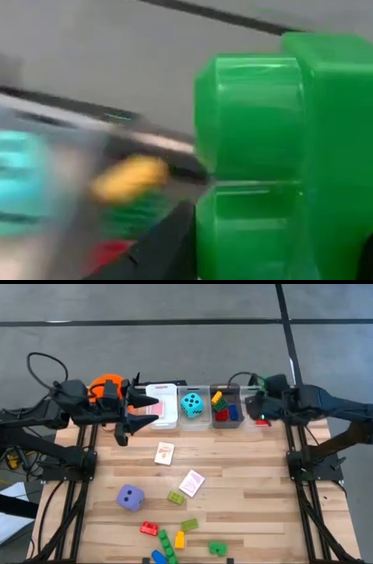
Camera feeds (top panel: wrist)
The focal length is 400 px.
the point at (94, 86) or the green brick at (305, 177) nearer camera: the green brick at (305, 177)
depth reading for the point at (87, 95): 1.716 meters
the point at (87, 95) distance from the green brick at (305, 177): 1.699 meters
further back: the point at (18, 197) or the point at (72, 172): the point at (72, 172)
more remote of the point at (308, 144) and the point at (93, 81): the point at (93, 81)
